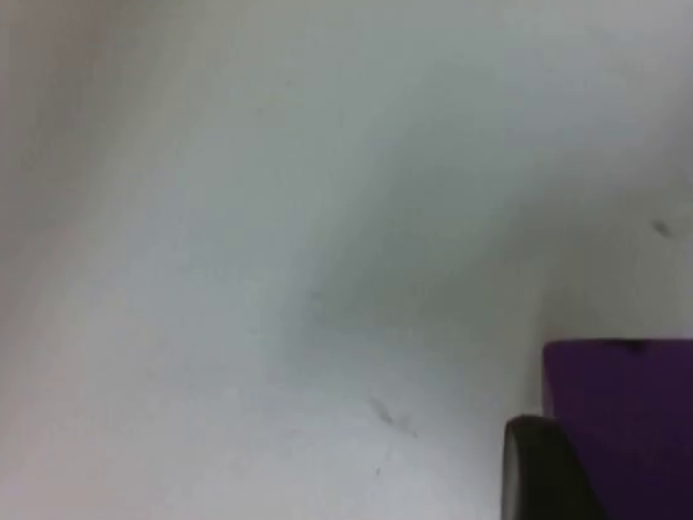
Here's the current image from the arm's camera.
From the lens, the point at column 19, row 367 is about 186 millimeters away.
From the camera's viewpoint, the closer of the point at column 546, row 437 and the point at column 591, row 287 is the point at column 546, row 437.
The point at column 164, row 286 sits 178 millimeters from the camera.
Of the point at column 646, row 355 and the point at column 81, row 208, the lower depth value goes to the point at column 646, row 355.
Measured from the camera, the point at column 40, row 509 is 187 millimeters away.
